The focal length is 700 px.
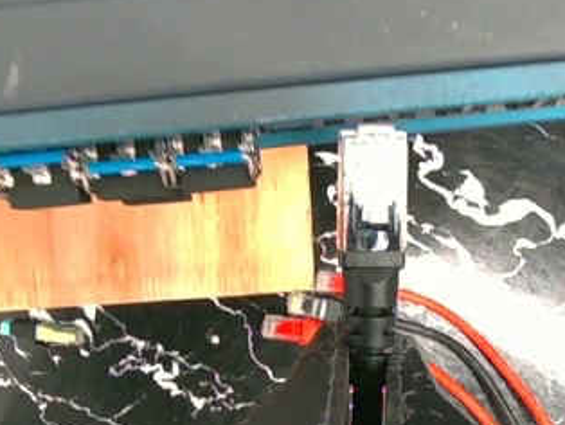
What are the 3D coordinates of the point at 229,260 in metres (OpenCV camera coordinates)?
(-0.029, 0.027, 0.402)

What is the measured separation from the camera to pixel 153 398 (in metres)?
0.41

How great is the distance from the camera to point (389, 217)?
11.8 centimetres

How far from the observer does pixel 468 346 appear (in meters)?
0.39

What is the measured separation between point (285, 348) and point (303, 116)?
12.25 inches

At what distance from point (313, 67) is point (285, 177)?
299mm

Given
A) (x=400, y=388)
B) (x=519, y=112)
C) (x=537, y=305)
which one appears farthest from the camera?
(x=537, y=305)

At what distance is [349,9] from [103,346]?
1.138ft

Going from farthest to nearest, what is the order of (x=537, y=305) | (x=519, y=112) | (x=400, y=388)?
(x=537, y=305) → (x=519, y=112) → (x=400, y=388)

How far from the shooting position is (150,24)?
11.0 centimetres

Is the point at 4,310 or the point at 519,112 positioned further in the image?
the point at 4,310

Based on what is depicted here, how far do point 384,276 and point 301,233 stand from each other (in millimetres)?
282

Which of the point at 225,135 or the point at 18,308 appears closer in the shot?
the point at 225,135

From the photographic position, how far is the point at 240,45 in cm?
10.8

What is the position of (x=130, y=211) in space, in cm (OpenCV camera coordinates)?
(-8.4, 0.0, 41.0)

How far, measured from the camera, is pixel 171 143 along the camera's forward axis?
0.386ft

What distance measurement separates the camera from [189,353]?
41.1 cm

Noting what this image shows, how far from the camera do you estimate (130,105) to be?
0.11 metres

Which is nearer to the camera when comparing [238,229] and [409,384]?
[409,384]

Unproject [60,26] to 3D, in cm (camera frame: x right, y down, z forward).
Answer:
(-3.3, -2.8, 11.1)

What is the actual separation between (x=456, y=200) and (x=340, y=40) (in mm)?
312

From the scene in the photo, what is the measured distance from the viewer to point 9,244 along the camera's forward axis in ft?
1.37

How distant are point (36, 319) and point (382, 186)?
13.55 inches
